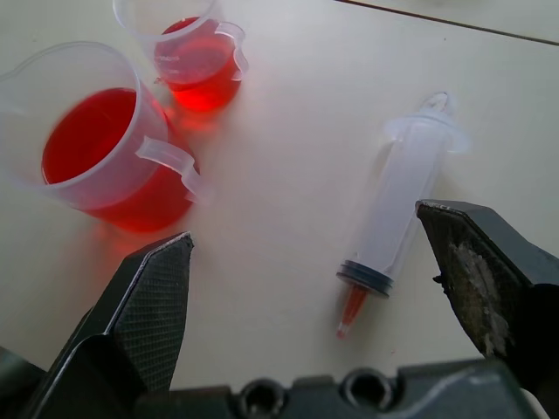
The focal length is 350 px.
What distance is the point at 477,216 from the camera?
7.4 centimetres

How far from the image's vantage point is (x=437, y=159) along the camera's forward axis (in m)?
0.221

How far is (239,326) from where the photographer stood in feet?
0.703

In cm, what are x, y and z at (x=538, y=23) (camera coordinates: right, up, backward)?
(20.5, 14.5, -26.8)

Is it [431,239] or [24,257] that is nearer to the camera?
[431,239]

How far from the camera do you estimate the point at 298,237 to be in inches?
9.01

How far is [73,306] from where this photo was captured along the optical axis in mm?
235

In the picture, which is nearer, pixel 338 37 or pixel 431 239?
pixel 431 239

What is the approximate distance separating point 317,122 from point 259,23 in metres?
0.109

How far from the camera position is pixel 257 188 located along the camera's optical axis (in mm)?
243

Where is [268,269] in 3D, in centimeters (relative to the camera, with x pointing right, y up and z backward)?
(-0.5, -3.9, -22.4)

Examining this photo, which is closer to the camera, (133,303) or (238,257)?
(133,303)

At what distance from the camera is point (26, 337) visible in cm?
23.2

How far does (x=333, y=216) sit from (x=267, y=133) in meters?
0.081

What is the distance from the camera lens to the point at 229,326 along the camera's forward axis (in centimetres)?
21.5

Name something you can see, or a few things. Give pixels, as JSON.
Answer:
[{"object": "syringe", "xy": [403, 210]}]

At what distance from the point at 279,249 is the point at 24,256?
18.5 centimetres
